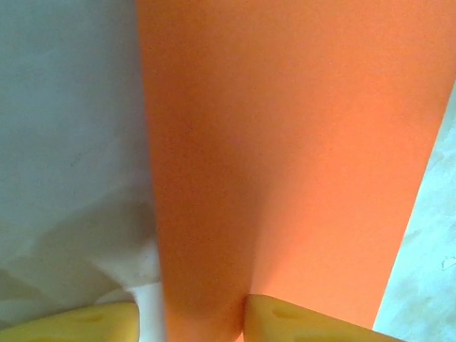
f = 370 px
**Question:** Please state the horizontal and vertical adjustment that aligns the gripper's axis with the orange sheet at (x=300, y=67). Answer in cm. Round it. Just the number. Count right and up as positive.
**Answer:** (2, 6)

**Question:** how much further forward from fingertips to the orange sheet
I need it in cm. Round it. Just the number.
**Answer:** 1

